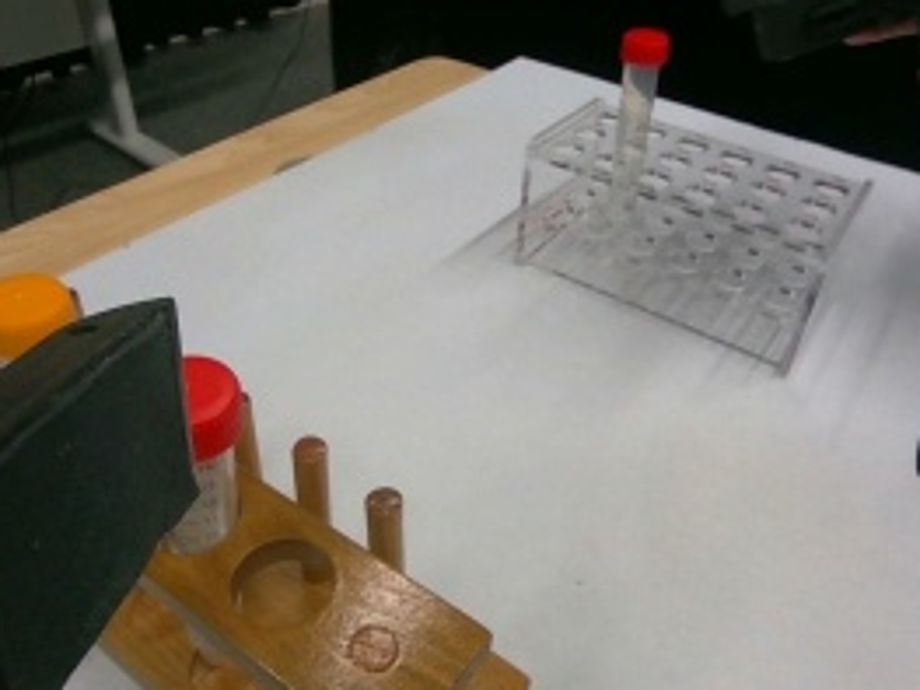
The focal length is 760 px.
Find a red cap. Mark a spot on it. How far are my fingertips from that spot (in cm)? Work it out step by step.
Where the fingertips would meet: at (547, 352), depth ≈ 11.4 cm
Red cap: at (211, 387), depth ≈ 15.4 cm
Ahead = object depth − fingertip depth = 15.4 − 11.4 = 4.0 cm
Right of the fingertips ≈ -6.5 cm
Down from the fingertips ≈ 1.0 cm
Distance = √(ahead² + right² + down²) = √(4.0² + (-6.5)² + 1.0²) = 7.7 cm
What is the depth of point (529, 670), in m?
0.243
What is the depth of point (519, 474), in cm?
30.7
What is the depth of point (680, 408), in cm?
34.3
